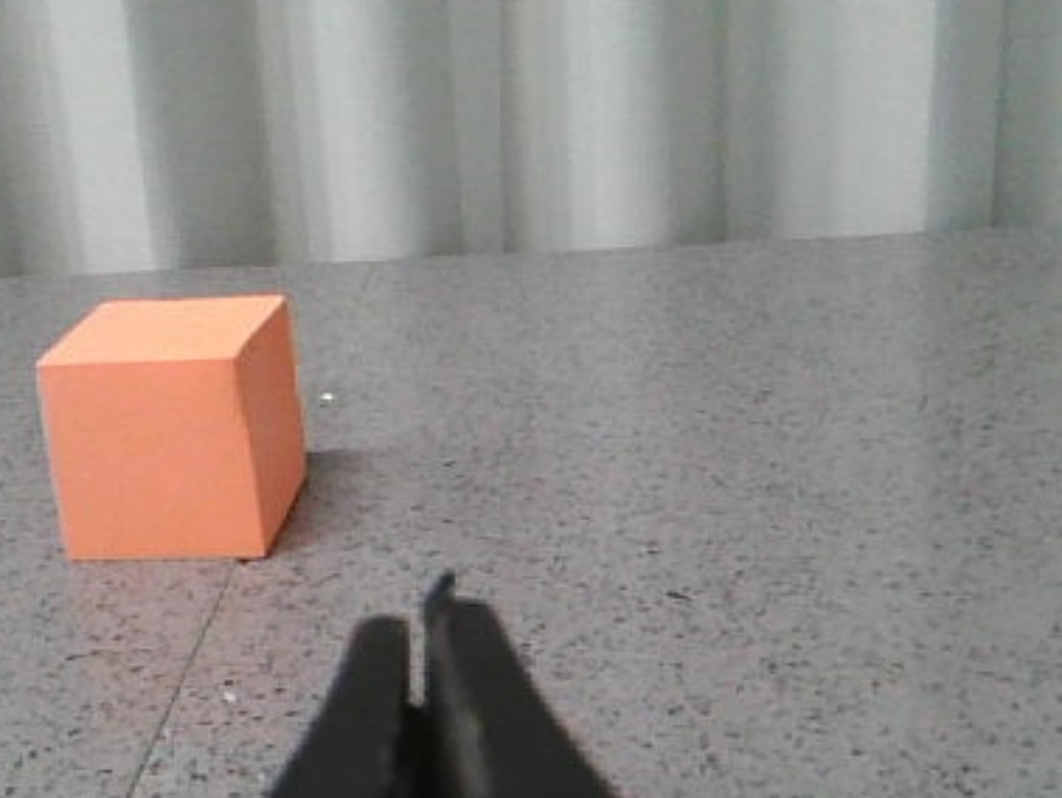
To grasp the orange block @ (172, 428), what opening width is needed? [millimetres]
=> 82 mm
